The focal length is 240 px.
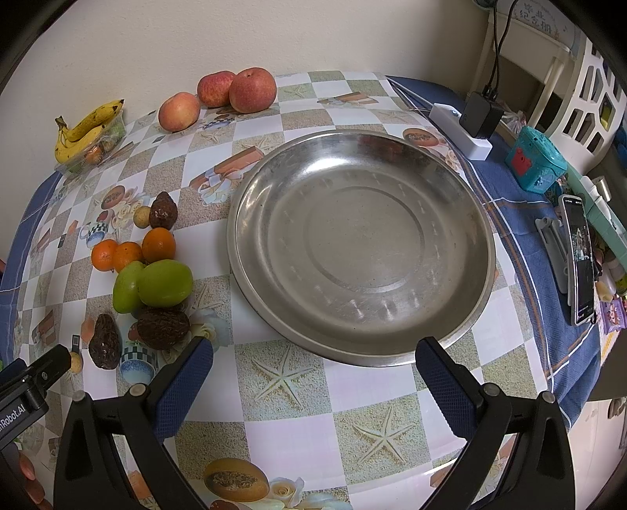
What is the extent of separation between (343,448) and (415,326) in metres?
0.11

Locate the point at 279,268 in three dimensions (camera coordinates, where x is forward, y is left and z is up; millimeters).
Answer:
(196, 27, 1)

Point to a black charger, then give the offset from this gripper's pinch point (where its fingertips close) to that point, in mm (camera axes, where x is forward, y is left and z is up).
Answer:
(470, 126), offset (109, -221, 238)

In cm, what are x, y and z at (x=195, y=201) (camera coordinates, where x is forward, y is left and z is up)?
(23.5, 12.9, 7.6)

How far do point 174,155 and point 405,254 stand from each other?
0.31 meters

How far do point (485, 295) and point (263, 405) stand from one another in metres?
0.19

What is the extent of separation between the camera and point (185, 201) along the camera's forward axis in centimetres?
23.6

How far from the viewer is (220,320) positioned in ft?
0.59

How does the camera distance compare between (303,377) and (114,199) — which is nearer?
(303,377)

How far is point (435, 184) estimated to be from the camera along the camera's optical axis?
218 millimetres

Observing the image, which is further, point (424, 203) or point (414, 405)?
point (424, 203)

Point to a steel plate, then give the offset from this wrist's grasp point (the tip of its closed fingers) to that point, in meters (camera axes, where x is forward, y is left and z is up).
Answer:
(361, 243), offset (0.078, -0.041, 0.059)

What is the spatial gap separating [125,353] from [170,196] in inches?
7.15

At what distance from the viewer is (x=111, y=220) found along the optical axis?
232mm

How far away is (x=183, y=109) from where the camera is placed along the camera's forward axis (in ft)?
0.89

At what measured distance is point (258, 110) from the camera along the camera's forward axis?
0.984 ft

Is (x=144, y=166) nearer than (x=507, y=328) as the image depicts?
No

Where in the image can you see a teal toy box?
[537, 161]

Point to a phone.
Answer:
[580, 259]

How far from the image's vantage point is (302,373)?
6.45 inches

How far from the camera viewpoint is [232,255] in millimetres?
170
